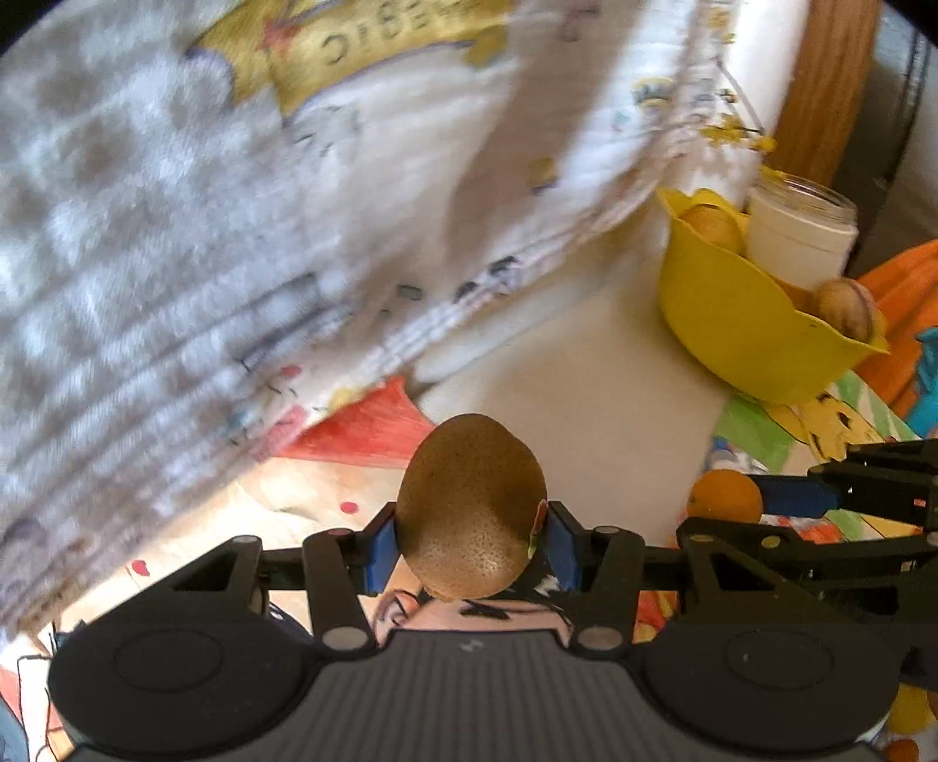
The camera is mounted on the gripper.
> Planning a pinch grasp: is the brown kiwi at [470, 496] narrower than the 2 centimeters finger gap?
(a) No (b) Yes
a
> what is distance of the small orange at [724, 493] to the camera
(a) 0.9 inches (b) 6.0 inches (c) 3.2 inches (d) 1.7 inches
b
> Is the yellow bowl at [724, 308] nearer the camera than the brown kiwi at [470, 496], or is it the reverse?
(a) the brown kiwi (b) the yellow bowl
a
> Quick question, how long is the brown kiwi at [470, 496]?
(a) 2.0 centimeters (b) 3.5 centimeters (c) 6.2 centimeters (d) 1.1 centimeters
c
